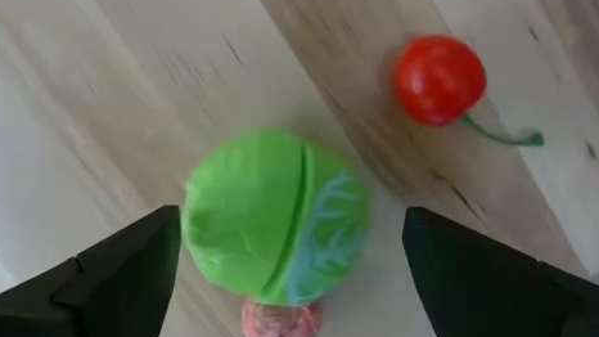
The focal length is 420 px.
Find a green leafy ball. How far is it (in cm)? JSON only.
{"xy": [277, 220], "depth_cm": 10.1}
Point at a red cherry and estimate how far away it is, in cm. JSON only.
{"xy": [440, 80], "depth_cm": 11.0}
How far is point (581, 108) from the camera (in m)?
0.124
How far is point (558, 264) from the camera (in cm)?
13.5
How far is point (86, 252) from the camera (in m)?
0.075
